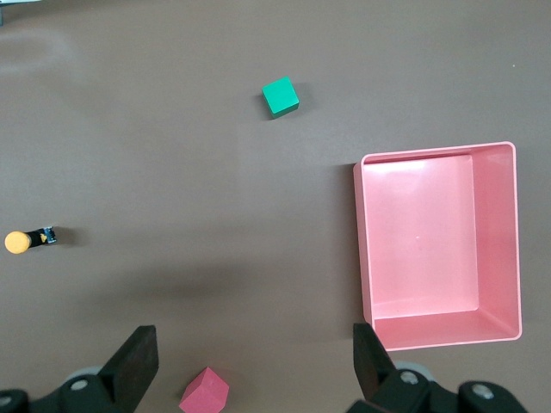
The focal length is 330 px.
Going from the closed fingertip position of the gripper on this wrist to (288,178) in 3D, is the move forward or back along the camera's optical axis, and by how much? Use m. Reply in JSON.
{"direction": "forward", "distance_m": 0.456}

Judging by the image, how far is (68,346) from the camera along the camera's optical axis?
2.137ft

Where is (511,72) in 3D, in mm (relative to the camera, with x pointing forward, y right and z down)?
(598, 424, -245)

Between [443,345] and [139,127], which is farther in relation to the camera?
[139,127]

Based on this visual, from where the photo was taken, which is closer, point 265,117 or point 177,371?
point 265,117

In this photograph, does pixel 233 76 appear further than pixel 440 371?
No

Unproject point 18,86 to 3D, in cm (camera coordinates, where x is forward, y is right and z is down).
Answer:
(61.1, -47.9, -22.5)

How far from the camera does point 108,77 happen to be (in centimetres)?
60.8

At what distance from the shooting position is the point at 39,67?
0.607 metres

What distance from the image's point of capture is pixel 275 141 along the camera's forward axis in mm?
615

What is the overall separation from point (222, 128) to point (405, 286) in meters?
0.456

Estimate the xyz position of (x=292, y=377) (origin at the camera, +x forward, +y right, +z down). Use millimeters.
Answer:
(652, 29, 334)

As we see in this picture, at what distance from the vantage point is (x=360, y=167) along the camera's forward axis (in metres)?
0.548

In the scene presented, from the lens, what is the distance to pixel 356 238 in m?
0.627

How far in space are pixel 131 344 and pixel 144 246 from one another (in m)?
0.540

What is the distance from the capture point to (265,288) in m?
0.638

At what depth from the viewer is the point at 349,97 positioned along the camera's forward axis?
23.86 inches

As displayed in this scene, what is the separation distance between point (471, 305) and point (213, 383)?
513 millimetres

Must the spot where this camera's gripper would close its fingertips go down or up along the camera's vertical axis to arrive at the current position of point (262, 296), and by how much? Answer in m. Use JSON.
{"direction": "down", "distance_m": 0.110}

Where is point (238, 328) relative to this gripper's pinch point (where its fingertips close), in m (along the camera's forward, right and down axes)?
(0.481, -0.066, 0.174)

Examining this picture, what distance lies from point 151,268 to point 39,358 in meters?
0.295

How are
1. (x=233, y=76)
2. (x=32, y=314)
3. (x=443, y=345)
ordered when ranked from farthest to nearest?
1. (x=32, y=314)
2. (x=233, y=76)
3. (x=443, y=345)

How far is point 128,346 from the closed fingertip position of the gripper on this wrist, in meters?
0.060

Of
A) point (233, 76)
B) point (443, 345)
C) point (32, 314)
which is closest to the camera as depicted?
point (443, 345)

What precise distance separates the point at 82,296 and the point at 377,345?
26.65 inches

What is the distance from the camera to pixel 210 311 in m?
0.643

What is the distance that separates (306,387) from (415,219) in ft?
1.281
